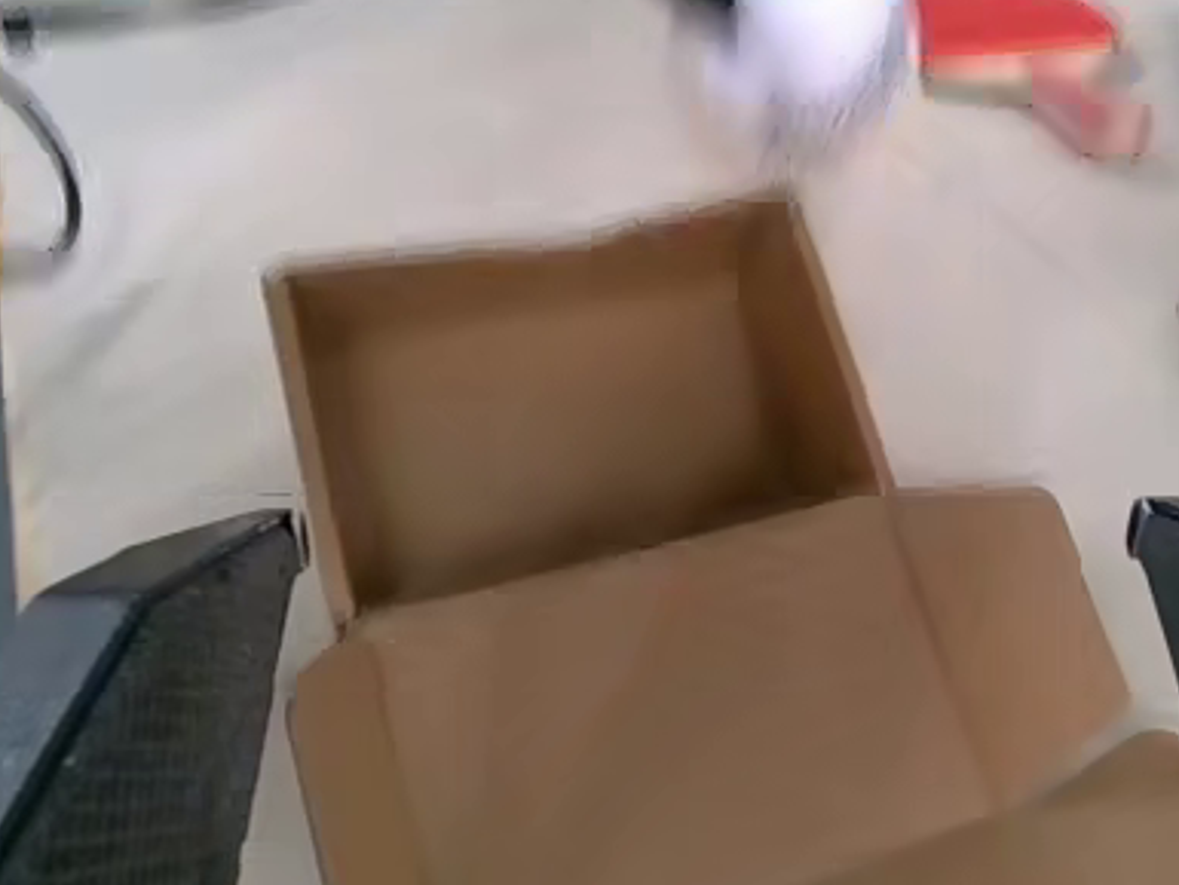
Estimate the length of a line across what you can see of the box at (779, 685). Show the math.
True size ≈ 19.9 cm
Opposite edges: (293, 706), (1119, 672)
Apparent size = √((1119 - 293)² + (706 - 672)²) = 827 px
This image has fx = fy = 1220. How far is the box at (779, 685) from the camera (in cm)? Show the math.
Depth = focal length · true size / apparent size = 1220 · 19.9 / 827 = 29.4 cm
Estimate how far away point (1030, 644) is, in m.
0.304
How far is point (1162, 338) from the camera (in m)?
0.445
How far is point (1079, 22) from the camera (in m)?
0.626
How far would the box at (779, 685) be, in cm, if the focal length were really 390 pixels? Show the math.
Depth = focal length · true size / apparent size = 390 · 19.9 / 827 = 9.4 cm
